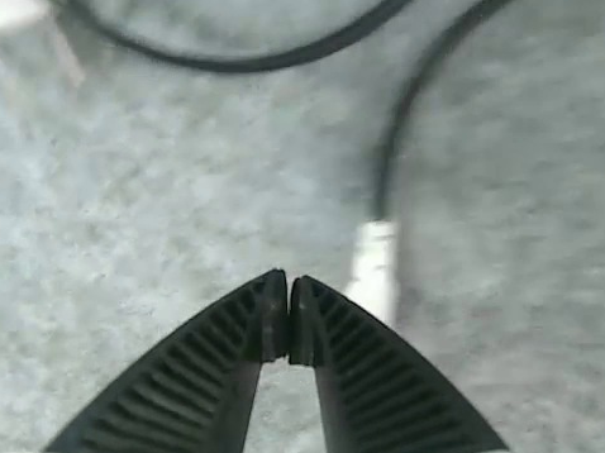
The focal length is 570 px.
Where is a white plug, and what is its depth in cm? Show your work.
Location: (372, 287)
Edges: (352, 274), (394, 274)
Size in pixels = 394 − 352 = 42 px
Physical size ≈ 1.1 cm
Distance from the camera = focal length × physical size ÷ size in pixels = 570 × 1.1 ÷ 42 = 14.9 cm
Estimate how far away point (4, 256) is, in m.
0.151
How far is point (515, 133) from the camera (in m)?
0.135
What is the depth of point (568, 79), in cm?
12.9
